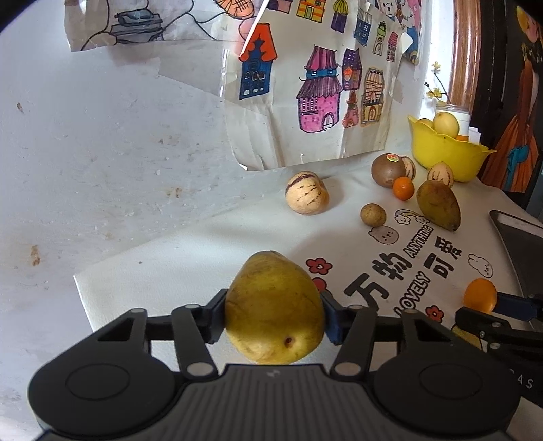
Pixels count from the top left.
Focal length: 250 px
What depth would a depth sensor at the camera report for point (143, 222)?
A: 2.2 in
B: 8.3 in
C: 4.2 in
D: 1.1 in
B
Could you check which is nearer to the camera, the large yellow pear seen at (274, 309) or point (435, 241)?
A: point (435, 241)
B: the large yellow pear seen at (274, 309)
B
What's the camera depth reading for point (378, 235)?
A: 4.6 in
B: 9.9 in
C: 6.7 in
B
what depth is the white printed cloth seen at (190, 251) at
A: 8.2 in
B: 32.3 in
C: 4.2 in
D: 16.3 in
A
